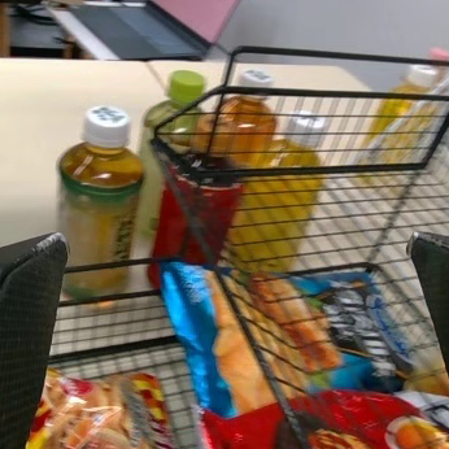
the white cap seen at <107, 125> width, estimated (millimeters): 29
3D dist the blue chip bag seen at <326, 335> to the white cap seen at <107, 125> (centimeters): 18.5
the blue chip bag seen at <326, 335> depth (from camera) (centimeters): 30.2
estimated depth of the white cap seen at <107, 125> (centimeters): 31.5
